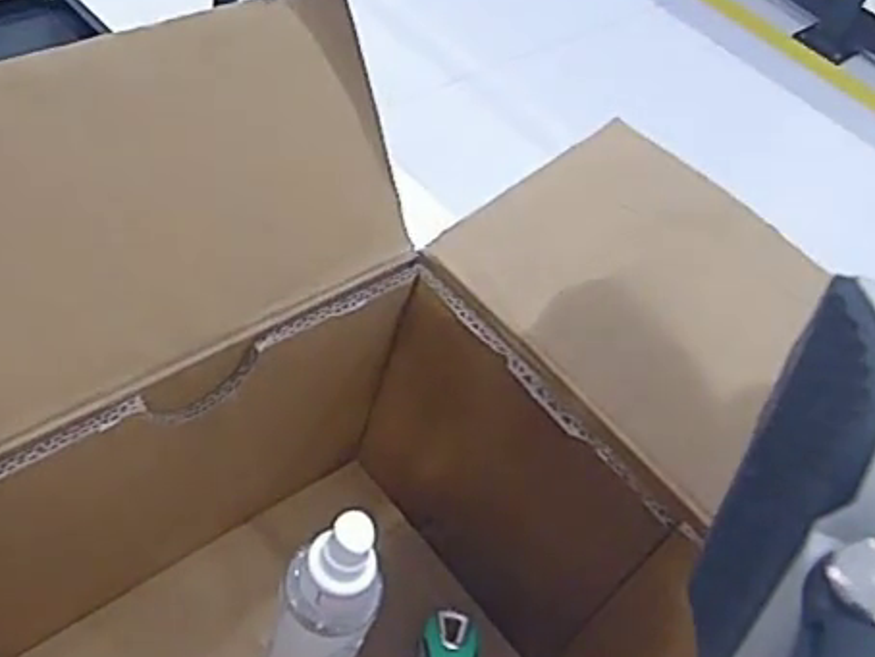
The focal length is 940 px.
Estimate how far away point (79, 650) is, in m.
0.41
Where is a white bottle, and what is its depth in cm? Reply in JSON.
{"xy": [326, 609], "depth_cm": 34.4}
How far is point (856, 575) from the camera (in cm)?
7.4
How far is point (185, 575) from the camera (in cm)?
44.5
